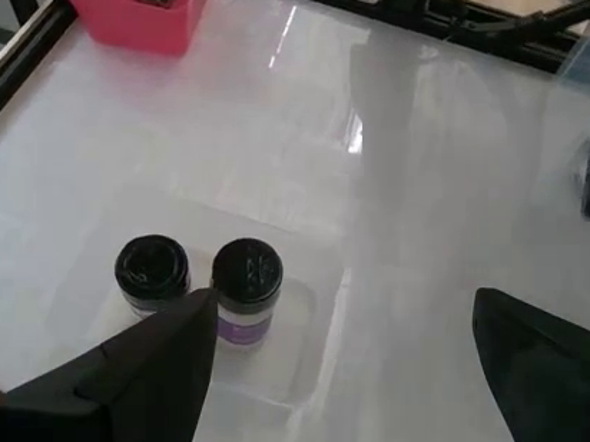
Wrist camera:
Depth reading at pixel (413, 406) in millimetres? 372
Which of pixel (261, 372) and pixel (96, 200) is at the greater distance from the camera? pixel (96, 200)
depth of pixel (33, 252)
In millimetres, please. 395
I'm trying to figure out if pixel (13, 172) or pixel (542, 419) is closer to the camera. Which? pixel (542, 419)
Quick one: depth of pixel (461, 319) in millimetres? 415
